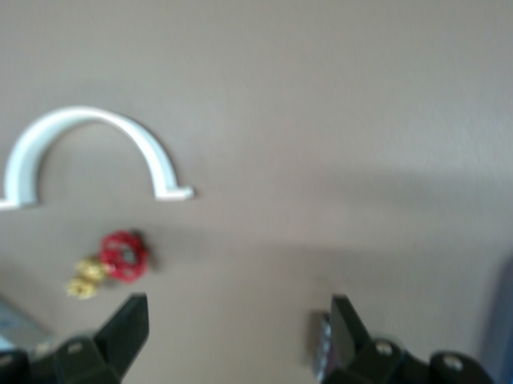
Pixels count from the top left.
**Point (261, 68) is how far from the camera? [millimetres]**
about 297 millimeters

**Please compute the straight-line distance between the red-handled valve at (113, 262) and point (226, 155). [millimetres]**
about 146 millimeters

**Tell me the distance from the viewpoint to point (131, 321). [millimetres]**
about 132 millimeters

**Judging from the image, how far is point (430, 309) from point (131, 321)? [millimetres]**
about 301 millimeters

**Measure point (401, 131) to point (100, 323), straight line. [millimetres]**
about 377 millimeters

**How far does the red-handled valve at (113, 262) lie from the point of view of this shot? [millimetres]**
about 283 millimeters

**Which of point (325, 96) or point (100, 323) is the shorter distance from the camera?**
point (325, 96)

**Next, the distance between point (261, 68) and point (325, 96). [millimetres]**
about 67 millimeters

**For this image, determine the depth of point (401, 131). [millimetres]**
about 295 millimeters

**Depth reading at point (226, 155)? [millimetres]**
about 310 millimeters

